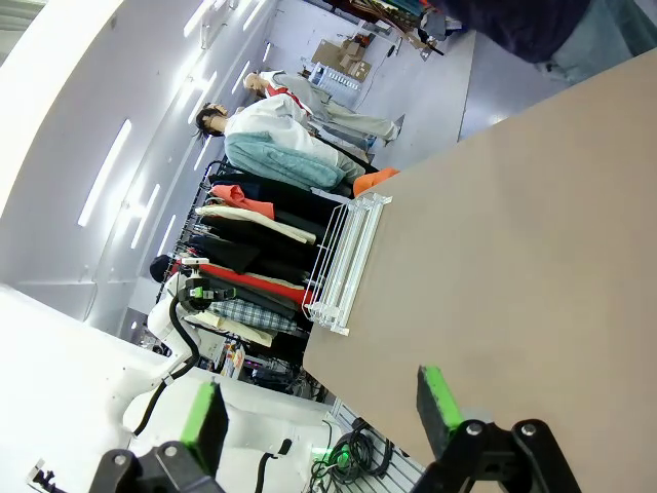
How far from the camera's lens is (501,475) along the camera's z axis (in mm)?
86

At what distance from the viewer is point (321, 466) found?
36.38 inches

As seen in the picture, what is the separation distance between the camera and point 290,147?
1656 millimetres

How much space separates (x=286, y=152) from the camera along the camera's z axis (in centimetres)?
164.7

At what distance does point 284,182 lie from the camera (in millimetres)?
1723

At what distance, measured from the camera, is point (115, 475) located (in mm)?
76
